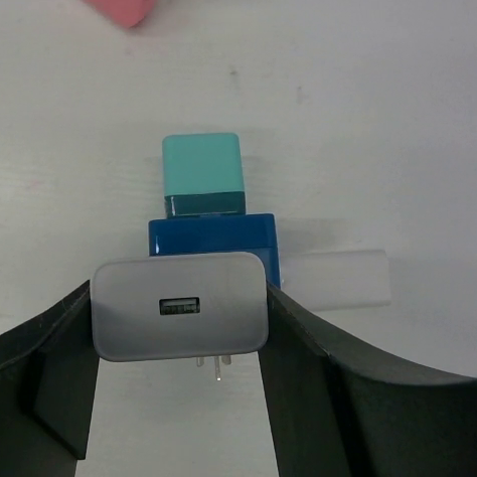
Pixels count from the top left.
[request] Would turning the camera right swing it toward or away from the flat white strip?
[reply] toward
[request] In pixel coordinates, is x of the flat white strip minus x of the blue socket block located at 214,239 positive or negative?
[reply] positive
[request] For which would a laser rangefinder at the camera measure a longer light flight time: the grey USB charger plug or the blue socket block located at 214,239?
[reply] the blue socket block
